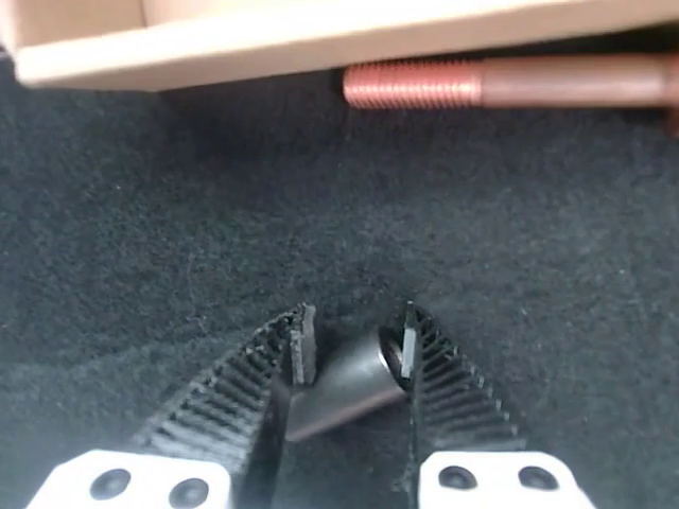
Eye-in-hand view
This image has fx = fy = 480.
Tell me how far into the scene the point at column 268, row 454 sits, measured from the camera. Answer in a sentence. The estimated depth of the point at column 268, row 454 from the camera is 97 mm.
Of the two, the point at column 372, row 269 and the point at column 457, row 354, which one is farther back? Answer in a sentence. Looking at the point at column 372, row 269 and the point at column 457, row 354, the one further back is the point at column 372, row 269.
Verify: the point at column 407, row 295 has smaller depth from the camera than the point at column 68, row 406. yes
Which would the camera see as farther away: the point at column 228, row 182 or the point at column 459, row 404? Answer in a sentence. Out of the point at column 228, row 182 and the point at column 459, row 404, the one further from the camera is the point at column 228, row 182.
